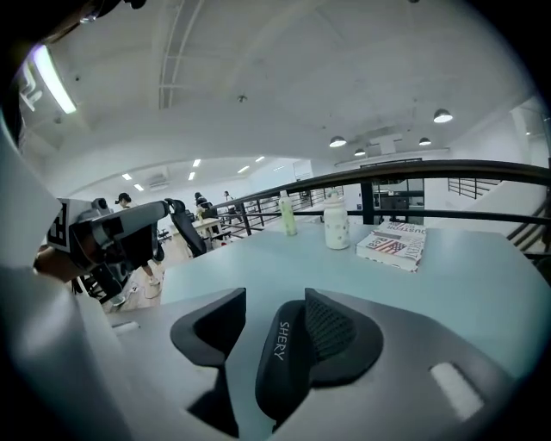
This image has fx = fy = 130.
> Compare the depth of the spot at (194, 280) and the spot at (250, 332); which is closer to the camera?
the spot at (250, 332)
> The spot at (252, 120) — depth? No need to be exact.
approximately 299 centimetres
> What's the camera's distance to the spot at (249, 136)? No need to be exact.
approximately 312 centimetres
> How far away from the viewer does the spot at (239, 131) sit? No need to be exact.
approximately 292 centimetres
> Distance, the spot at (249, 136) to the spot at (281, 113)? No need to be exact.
approximately 133 centimetres
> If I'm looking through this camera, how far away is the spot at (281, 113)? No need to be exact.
approximately 326 centimetres
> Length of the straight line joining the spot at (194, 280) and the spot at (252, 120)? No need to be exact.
approximately 400 centimetres
